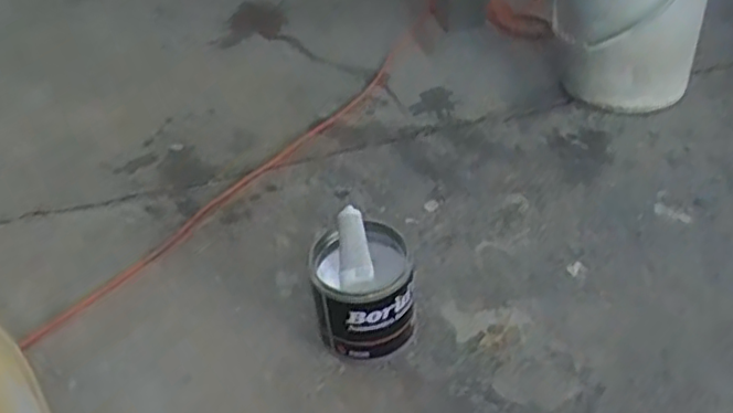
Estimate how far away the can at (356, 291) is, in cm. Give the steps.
Opposite edges: (351, 205), (351, 359)
Physical size ≈ 23.3 cm
Apparent size = 359 - 205 = 154 px
Focal length ≈ 710 px
Distance = focal length × physical size / apparent size = 710 × 23.3 / 154 = 107.4 cm
